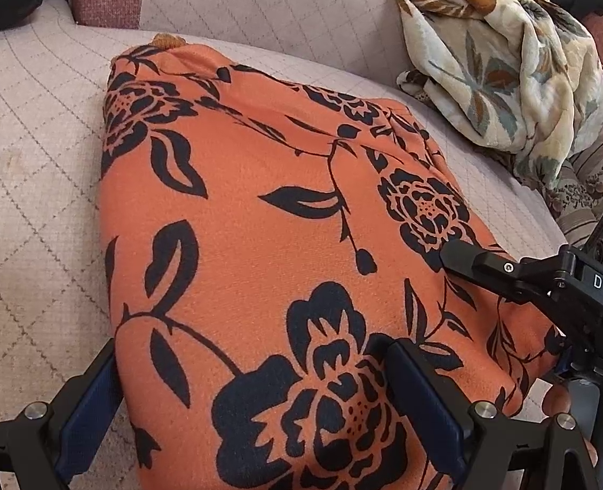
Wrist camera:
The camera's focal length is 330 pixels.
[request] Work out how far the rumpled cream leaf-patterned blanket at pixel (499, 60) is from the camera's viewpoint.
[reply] 0.428 m
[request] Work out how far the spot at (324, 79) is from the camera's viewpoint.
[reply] 0.371 m
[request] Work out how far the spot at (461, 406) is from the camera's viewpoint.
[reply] 0.075 m
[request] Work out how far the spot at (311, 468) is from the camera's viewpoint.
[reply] 0.085 m
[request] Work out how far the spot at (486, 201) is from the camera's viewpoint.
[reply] 0.374 m
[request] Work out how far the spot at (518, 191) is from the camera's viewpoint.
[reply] 0.466 m
